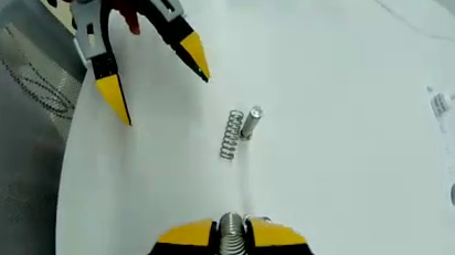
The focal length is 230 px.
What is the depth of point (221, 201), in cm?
22.2
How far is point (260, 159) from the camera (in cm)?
24.6
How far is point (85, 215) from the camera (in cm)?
19.3
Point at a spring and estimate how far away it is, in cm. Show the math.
Location: (232, 131)
Edges: (226, 158), (237, 111)
Apparent span = sqrt((237 - 226)**2 + (158 - 111)**2) = 48 px
Actual span ~ 5.5 cm
Depth = focal length * actual span / apparent span = 230 * 5.5 / 48 = 26.4 cm
